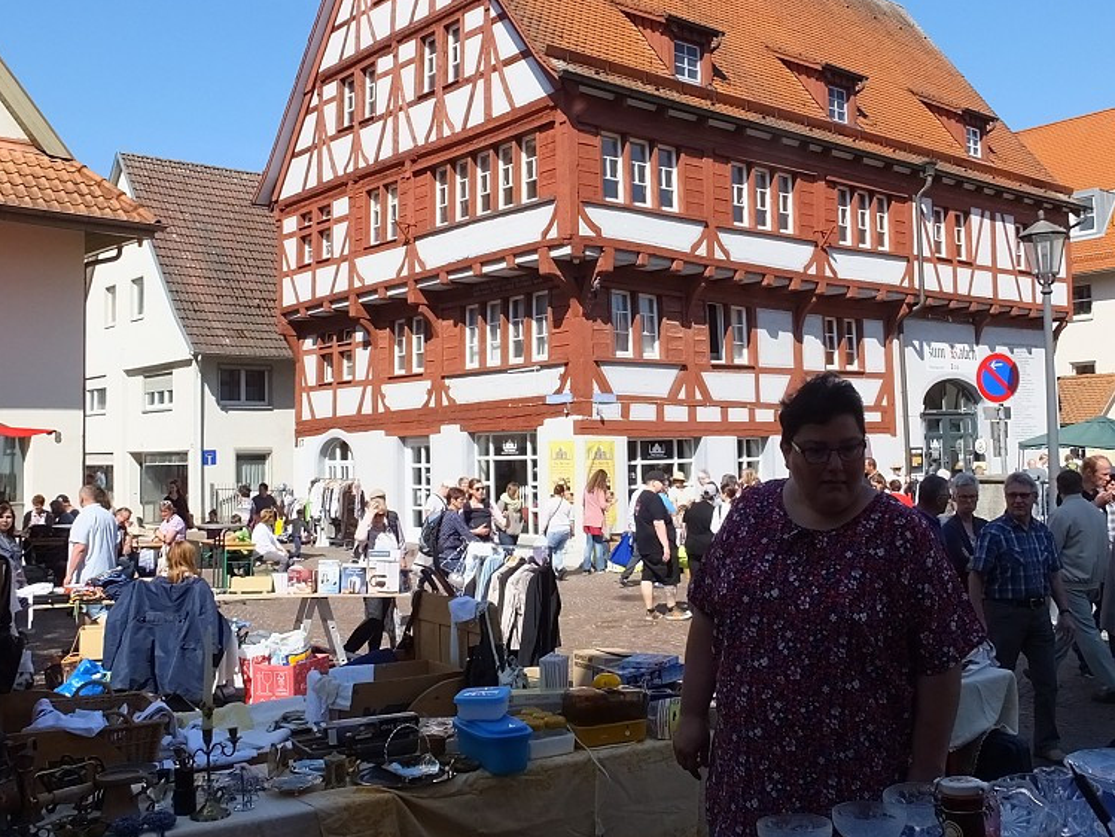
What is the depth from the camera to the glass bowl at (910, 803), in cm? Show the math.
Edge pixels: (883, 802), (935, 802)
Actual size across the line of sight ≈ 11.6 cm
Size in the image = 935 - 883 = 52 px
Focal length ≈ 1170 px
Depth = focal length * actual size / size in the image = 1170 * 11.6 / 52 = 261.0 cm
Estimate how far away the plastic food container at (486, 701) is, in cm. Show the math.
Edge pixels: (454, 705), (510, 702)
Actual size across the line of sight ≈ 22.2 cm
Size in the image = sqrt((510 - 454)^2 + (705 - 702)^2) = 56 px
Depth = focal length * actual size / size in the image = 1170 * 22.2 / 56 = 463.8 cm
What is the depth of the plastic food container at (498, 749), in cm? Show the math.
Edge pixels: (456, 745), (530, 745)
Actual size across the line of sight ≈ 28.9 cm
Size in the image = 530 - 456 = 74 px
Depth = focal length * actual size / size in the image = 1170 * 28.9 / 74 = 456.9 cm
